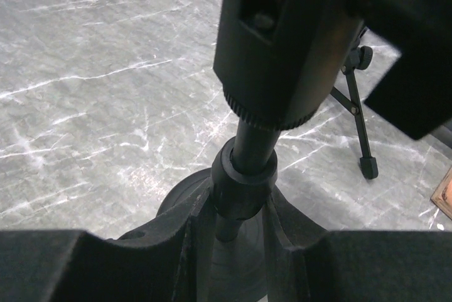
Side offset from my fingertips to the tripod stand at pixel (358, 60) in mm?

104 mm right

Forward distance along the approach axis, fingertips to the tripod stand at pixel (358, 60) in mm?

139 mm

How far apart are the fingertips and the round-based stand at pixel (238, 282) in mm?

95 mm

